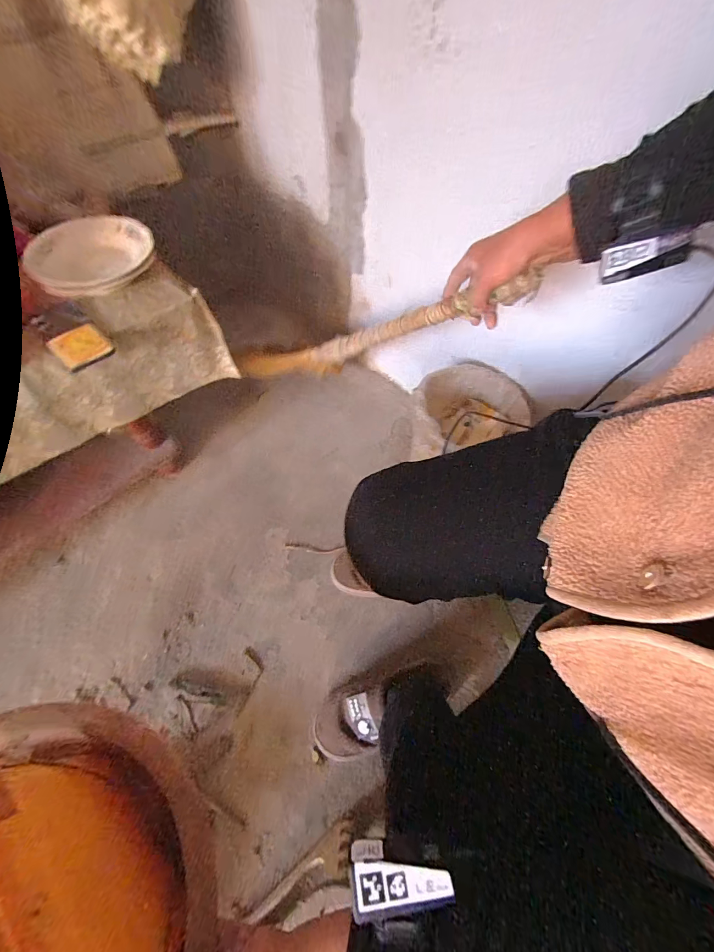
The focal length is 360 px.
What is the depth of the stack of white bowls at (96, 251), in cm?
69.2
